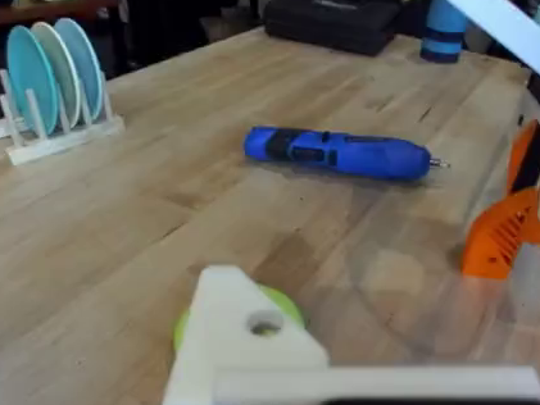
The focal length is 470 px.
The blue electric screwdriver is approximately 43 millimeters in width.
Measured end to end, the blue electric screwdriver is approximately 234 millimeters.
